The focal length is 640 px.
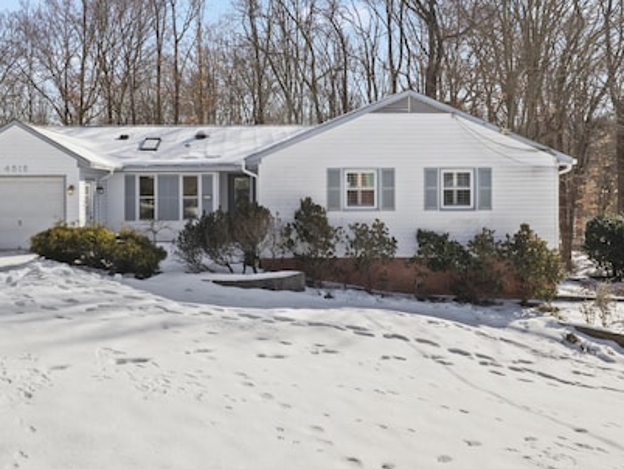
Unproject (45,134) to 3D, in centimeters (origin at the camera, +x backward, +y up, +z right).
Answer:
(-1729, 280, -748)

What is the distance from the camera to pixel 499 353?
9.28m

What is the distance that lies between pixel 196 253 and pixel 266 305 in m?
3.51

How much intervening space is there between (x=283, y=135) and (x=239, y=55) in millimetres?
11612

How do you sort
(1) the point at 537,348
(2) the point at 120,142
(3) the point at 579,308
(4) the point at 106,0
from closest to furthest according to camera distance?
(1) the point at 537,348 → (3) the point at 579,308 → (2) the point at 120,142 → (4) the point at 106,0

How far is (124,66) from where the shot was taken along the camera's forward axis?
30.7 metres

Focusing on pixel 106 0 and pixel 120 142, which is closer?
pixel 120 142

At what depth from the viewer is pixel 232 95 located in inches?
1286

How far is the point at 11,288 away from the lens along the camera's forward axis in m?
9.22

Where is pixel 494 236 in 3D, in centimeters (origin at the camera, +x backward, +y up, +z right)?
(-1536, -3, 416)

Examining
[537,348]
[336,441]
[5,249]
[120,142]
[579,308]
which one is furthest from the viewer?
[120,142]

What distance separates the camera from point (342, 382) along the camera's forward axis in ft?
21.7

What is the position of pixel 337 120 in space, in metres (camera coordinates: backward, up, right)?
(-14.94, 2.66, 0.58)

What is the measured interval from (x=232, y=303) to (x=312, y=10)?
2324 centimetres

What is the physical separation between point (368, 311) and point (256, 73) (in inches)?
905

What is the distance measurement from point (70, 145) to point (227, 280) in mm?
8814

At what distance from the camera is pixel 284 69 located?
31.4 metres

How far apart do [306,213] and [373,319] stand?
508 cm

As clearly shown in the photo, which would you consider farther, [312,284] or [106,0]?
[106,0]

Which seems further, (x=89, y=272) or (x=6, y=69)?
(x=6, y=69)

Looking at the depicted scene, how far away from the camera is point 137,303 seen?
8986mm

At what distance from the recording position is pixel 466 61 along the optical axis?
24.5m

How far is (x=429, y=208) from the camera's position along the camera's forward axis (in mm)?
15317
